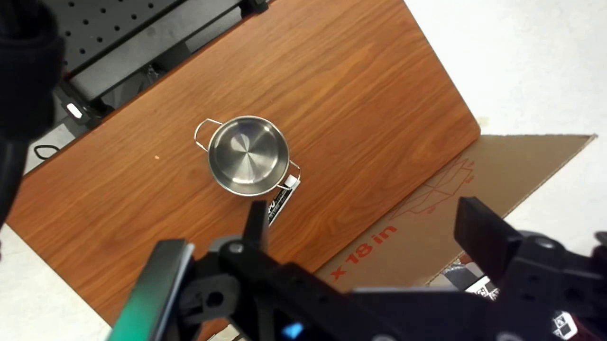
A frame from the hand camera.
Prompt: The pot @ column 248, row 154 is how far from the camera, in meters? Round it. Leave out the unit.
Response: 0.47

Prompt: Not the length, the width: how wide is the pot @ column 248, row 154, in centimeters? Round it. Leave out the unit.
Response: 10

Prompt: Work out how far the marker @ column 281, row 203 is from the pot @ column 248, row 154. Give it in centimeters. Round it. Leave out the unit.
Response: 8

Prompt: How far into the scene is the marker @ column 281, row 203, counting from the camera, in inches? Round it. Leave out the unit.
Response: 19

